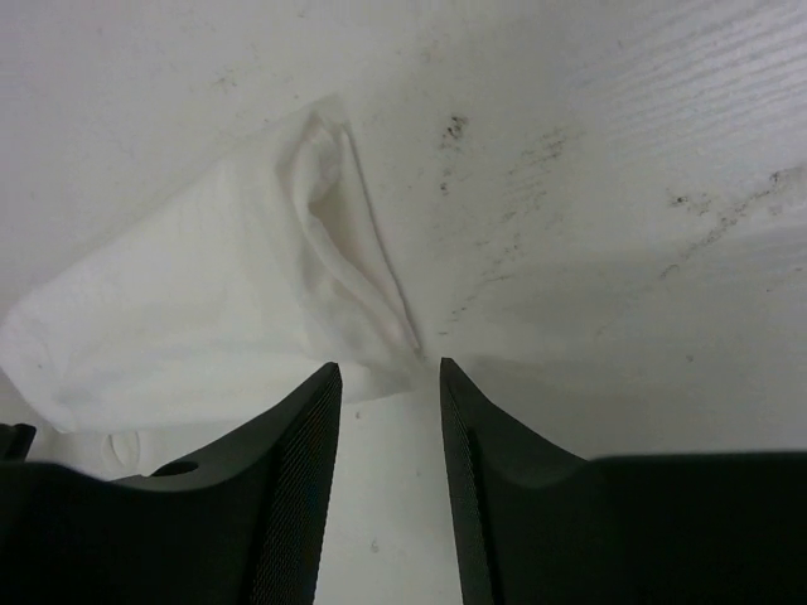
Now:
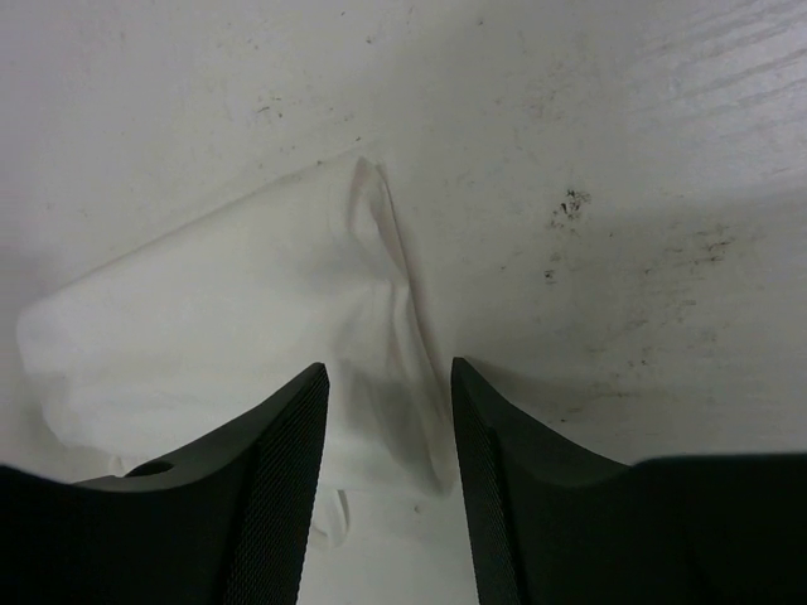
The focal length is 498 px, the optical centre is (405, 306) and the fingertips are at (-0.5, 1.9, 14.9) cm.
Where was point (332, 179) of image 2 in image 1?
[282, 134]
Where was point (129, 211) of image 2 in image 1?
[109, 192]
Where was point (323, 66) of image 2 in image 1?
[266, 39]
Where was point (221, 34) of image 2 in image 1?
[183, 20]
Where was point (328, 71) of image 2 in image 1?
[270, 43]
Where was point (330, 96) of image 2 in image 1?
[273, 63]
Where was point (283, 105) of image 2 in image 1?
[235, 75]
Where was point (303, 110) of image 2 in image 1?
[252, 78]
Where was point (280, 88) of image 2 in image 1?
[232, 61]
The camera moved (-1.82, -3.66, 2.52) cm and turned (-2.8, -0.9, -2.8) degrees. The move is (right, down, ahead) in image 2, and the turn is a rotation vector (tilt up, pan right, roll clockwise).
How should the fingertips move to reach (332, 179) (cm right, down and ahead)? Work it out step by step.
Match in image 1: (282, 134)
Lens distortion: small
With the camera's turn undone = (282, 134) rotated by (2.8, 0.9, 2.8) degrees = (297, 101)
Shift in y = 101 − 179 = -78 px
Pixels from centre = 101 − 306 = -205 px
Depth = (focal length × move down − pixels from centre × move ahead) / shift = (498 × (-3.66) − (-205) × 2.52) / (-78) = (-1822.68 − (-516.6)) / (-78) = -1306.08 / (-78) = 16.7 cm
Right of the camera = (x − centre x) × depth / focal length = (332 − 405) × 16.7 / 498 = -2.4 cm
Down from the camera = (y − centre y) × depth / focal length = (179 − 306) × 16.7 / 498 = -4.3 cm
From the fingertips = (right, down, depth) − fingertips = (-2.4, -4.3, 16.7) − (-0.5, 1.9, 14.9) = (-1.9, -6.2, 1.8) cm
Would the fingertips close on that exact spot? no
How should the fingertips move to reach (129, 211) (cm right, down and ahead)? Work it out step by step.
Match in image 1: (109, 192)
Lens distortion: small
With the camera's turn undone = (109, 192) rotated by (2.8, 0.9, 2.8) degrees = (122, 153)
Shift in y = 153 − 211 = -58 px
Pixels from centre = 153 − 306 = -153 px
Depth = (focal length × move down − pixels from centre × move ahead) / shift = (498 × (-3.66) − (-153) × 2.52) / (-58) = (-1822.68 − (-385.56)) / (-58) = -1437.12 / (-58) = 24.8 cm
Right of the camera ≈ -14.0 cm
Down from the camera ≈ -4.8 cm
From the fingertips = (right, down, depth) − fingertips = (-14.0, -4.8, 24.8) − (-0.5, 1.9, 14.9) = (-13.5, -6.7, 9.9) cm
Would the fingertips close on that exact spot? no
